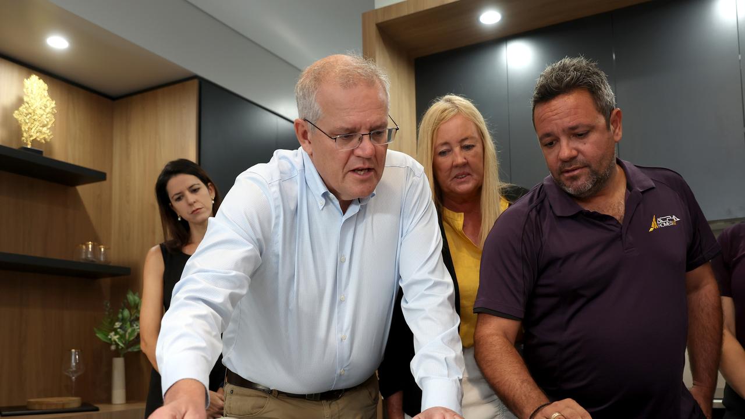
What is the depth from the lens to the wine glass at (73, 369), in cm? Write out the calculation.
Opposite edges: (73, 348), (73, 396)
True size across the line of sight: about 25.8 cm
Size in the image = 396 - 348 = 48 px
Focal length: about 660 px
Depth = focal length * true size / size in the image = 660 * 25.8 / 48 = 354.8 cm
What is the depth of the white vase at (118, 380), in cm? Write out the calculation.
Opposite edges: (118, 356), (118, 404)
True size across the line of sight: about 30.2 cm
Size in the image = 404 - 356 = 48 px
Depth = focal length * true size / size in the image = 660 * 30.2 / 48 = 415.2 cm
